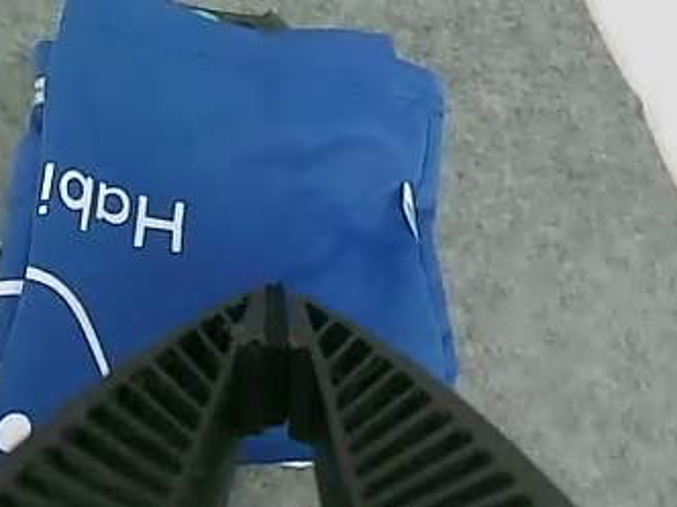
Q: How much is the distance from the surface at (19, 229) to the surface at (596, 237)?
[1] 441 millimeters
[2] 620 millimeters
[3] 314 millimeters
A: [3]
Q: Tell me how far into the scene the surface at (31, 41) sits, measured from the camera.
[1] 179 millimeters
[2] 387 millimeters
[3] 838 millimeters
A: [2]
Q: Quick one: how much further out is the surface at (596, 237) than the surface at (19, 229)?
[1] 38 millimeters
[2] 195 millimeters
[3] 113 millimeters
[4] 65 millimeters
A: [2]
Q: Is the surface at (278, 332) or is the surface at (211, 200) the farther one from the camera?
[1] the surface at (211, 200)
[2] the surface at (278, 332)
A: [1]
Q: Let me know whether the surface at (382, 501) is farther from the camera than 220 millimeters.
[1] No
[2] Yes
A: [1]
